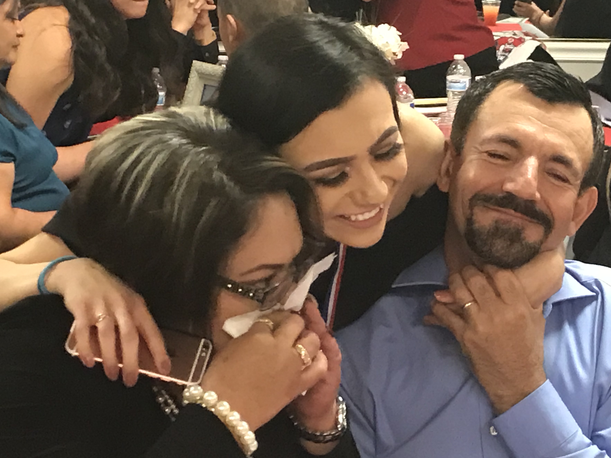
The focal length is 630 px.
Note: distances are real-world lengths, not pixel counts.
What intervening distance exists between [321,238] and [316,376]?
251 mm

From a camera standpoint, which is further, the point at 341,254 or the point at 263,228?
the point at 341,254

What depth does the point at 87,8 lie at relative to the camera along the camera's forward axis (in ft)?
8.17

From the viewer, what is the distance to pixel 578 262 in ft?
5.00

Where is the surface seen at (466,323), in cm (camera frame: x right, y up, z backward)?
(33, -19, -130)

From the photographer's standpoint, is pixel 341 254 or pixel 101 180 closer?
pixel 101 180

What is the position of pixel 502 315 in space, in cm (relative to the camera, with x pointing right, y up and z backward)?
(39, -17, -125)

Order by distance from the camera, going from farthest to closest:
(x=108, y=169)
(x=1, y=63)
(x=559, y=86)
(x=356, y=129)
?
(x=1, y=63) > (x=559, y=86) > (x=356, y=129) > (x=108, y=169)

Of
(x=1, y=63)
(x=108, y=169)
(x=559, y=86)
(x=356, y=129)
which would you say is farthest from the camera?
(x=1, y=63)

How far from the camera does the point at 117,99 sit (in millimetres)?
2770

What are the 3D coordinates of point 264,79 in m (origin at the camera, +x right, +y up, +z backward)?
(-0.08, 0.27, -1.15)

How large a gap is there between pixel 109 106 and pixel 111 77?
0.18 meters

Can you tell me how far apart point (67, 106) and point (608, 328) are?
6.56 ft

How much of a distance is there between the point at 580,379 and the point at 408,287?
0.41m

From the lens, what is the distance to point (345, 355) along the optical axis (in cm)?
145

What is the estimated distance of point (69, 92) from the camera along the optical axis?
2.37 m

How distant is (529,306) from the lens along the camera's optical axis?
1.27 meters

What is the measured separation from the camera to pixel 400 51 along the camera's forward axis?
2191mm

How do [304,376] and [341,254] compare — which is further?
[341,254]

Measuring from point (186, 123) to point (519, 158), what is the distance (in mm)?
716

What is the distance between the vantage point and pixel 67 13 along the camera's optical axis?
2.36 meters

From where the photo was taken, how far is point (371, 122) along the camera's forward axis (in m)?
1.17

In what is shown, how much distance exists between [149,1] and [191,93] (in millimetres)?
1034
